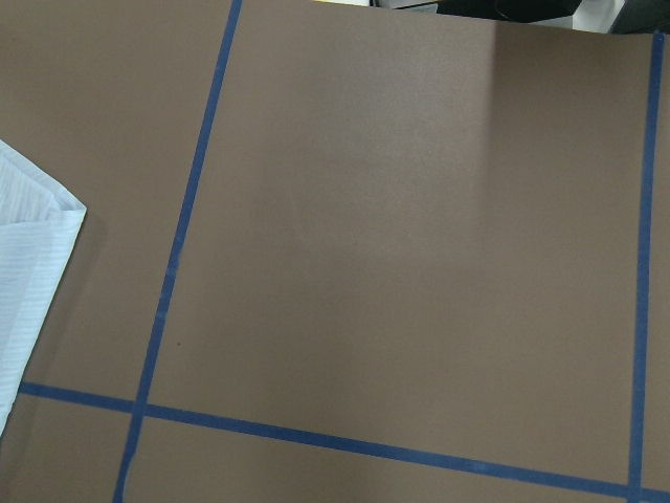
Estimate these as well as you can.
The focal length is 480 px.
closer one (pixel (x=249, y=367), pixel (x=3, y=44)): pixel (x=249, y=367)
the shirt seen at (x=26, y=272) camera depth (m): 0.428
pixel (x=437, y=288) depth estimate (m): 0.413
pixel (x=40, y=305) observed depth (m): 0.414
